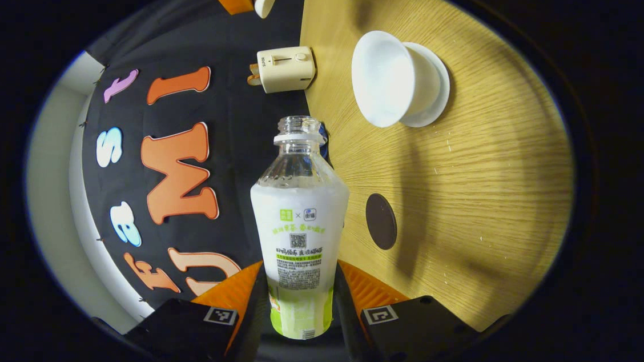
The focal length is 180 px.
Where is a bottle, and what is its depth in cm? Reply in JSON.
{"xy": [300, 192], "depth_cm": 8.3}
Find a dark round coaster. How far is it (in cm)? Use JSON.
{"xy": [378, 209], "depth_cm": 24.3}
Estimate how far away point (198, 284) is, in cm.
55.9
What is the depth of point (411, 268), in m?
0.158
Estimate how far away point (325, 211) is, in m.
0.087
